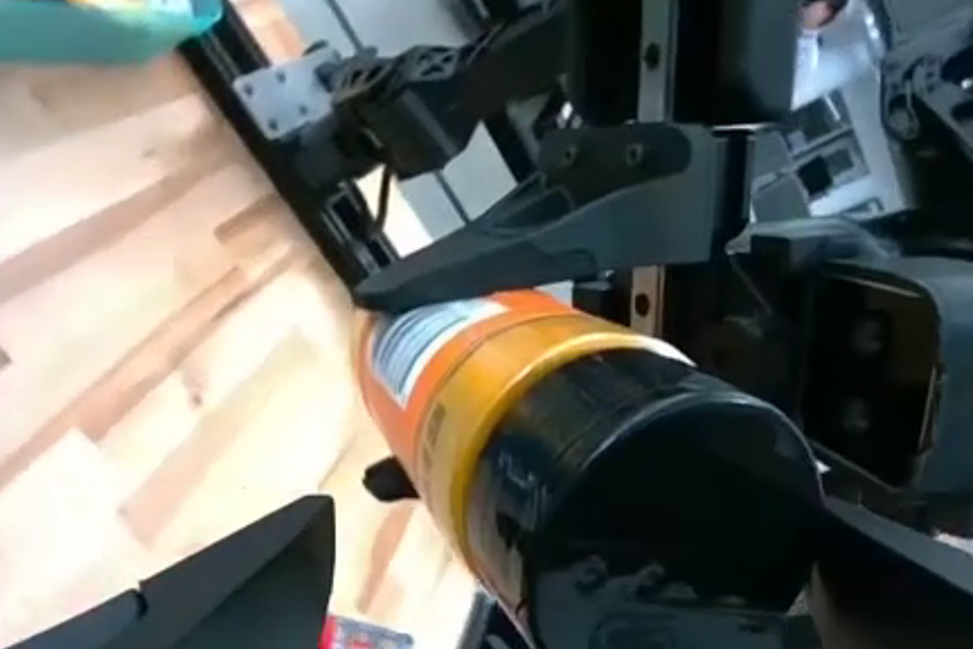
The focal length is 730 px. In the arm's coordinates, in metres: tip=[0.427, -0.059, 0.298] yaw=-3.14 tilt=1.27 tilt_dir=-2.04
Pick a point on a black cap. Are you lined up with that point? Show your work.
Black cap: at (667, 537)
Spot straight below the gripper: (571, 524)
Gap right in the image ≈ -0.011 m, ignoring height (the point only appears right of the landing spot because of the viewpoint)
Gap up in the image ≈ -0.012 m
Image right, in the arm's axes = (cos(yaw), sin(yaw)) = (cos(-3.14), sin(-3.14)) = (-1.000, -0.002)
Image up, in the arm's axes = (-sin(yaw), cos(yaw)) = (0.002, -1.000)
Move = gap right * image right + gap up * image up = -0.011 * (-1.000, -0.002) + (-0.012) * (0.002, -1.000) = (0.011, 0.012) m
New position = tip + move = (0.427, -0.059) + (0.011, 0.012) = (0.438, -0.047) m
Distance to move = sqrt(0.011^2 + 0.012^2) = 0.016 m
Lined up (within 0.02 m)? 0.016 < 0.02, so yes
